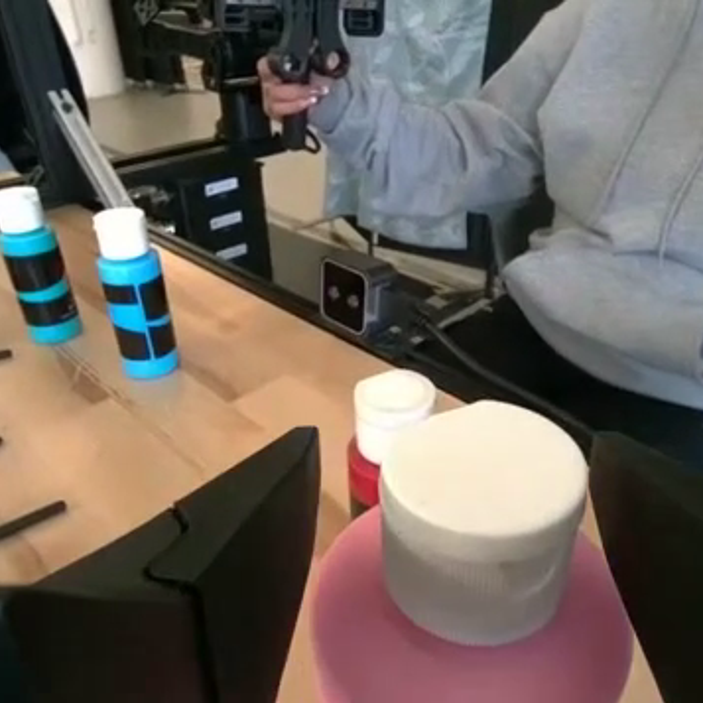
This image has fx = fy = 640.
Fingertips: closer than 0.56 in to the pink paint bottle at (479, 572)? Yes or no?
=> No
